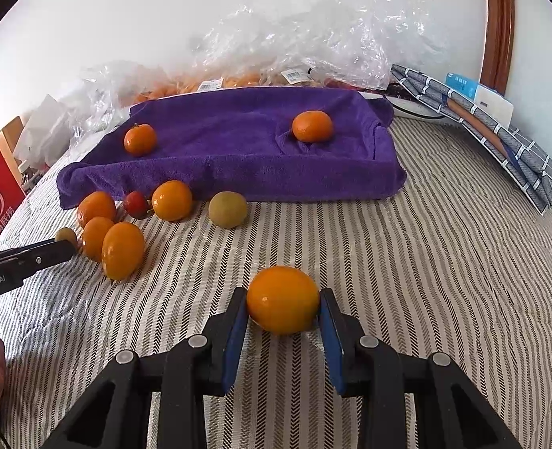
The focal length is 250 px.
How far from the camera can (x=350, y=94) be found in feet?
0.965

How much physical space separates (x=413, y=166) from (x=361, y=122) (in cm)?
7.5

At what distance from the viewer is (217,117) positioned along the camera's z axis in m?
0.318

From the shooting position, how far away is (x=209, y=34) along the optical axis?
38.3cm

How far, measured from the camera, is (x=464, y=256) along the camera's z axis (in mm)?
146

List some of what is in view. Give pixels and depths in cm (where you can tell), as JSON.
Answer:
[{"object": "folded checked cloth", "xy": [518, 153]}, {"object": "yellow-orange fruit", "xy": [283, 299], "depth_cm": 10.3}]

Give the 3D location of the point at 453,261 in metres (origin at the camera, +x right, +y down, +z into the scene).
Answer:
(0.129, 0.026, 0.145)

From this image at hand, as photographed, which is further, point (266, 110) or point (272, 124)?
point (266, 110)

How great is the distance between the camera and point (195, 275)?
0.500 ft

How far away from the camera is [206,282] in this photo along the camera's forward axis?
5.88 inches

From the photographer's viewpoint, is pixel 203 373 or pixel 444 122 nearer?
pixel 203 373

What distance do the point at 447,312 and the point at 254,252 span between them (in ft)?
0.436

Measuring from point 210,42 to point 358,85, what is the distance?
0.313 metres

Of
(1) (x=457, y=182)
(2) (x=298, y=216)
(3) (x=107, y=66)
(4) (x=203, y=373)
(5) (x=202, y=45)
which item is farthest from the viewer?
(5) (x=202, y=45)

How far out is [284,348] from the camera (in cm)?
11.5

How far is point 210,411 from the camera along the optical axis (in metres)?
0.092

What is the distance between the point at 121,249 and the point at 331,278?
13.8 cm

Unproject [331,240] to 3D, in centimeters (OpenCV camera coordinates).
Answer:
(3.8, 1.1, 16.5)
